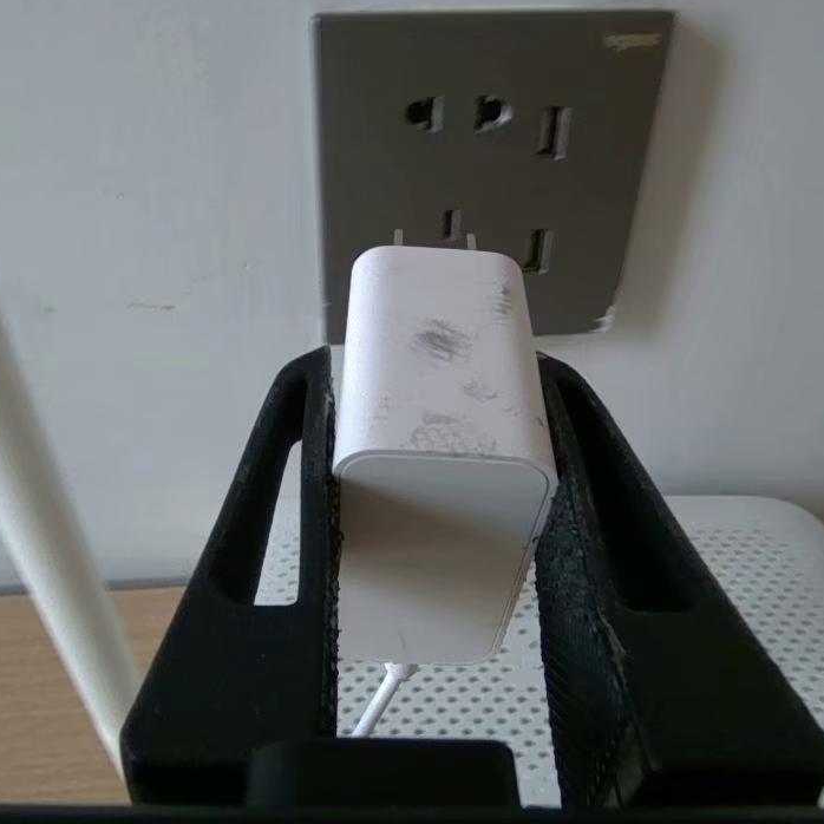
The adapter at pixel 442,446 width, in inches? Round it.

The adapter at pixel 442,446: about 1 in.

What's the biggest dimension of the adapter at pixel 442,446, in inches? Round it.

Somewhere around 3 in.

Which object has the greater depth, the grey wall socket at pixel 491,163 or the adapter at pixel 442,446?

The grey wall socket sits farther back.

